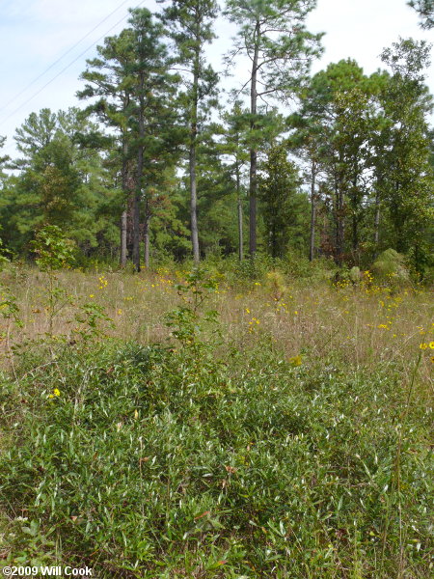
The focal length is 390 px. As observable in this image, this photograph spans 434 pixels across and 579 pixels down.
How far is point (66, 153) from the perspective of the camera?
23547 mm

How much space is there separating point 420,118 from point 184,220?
87.7 feet

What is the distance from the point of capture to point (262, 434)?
100 inches

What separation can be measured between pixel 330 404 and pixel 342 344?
1576mm

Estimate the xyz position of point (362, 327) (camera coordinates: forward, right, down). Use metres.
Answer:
(4.79, 1.77, 0.46)

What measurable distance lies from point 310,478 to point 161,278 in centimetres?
886

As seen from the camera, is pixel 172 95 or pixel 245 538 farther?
pixel 172 95

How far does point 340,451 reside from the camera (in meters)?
2.40

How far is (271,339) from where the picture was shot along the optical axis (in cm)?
432

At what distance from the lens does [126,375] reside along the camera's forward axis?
9.68ft

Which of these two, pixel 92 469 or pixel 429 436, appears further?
pixel 429 436

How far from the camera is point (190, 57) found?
50.8ft

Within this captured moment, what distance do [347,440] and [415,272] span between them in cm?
989

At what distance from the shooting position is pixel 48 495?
2.02 meters

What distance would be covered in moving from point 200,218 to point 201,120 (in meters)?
20.1

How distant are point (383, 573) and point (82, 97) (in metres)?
21.2

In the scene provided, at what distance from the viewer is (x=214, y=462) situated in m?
2.29

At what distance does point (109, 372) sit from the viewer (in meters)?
3.05

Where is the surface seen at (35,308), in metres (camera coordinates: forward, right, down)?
(5.54, -2.56, 0.27)

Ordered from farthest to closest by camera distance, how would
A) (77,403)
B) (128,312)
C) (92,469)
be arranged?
(128,312), (77,403), (92,469)

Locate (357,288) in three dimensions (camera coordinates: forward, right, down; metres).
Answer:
(8.20, 2.93, -0.03)

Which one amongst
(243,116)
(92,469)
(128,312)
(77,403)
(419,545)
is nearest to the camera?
(419,545)

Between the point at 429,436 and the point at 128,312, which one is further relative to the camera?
the point at 128,312
